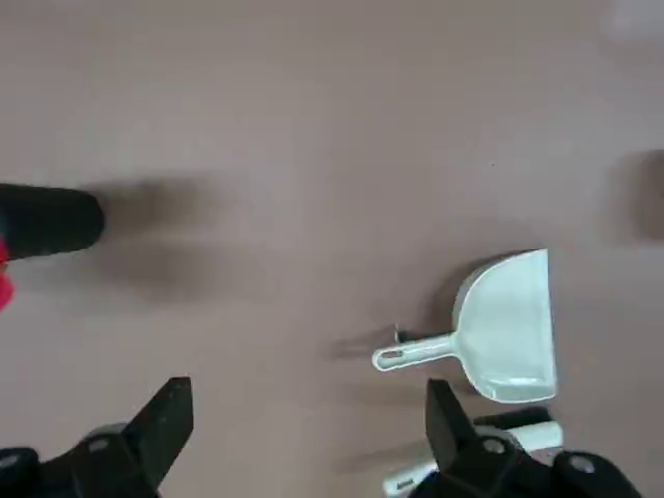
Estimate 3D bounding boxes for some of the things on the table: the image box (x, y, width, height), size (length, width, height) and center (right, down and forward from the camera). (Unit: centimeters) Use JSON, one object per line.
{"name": "white dustpan", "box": [372, 250, 185, 154], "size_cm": [28.1, 22.8, 6.1], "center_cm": [20.4, 13.4, 59.9]}

